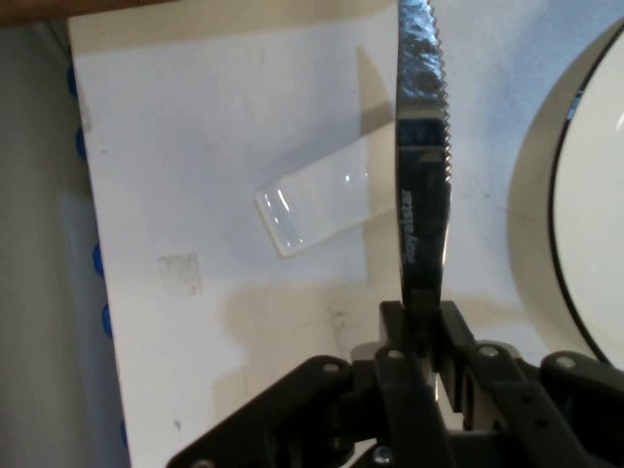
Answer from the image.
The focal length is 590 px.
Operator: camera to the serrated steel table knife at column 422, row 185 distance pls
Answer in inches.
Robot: roughly 6.6in
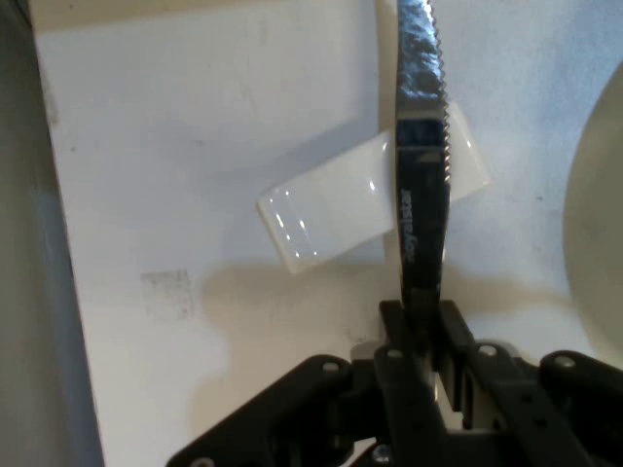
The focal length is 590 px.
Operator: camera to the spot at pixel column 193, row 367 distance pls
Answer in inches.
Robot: roughly 8.9in
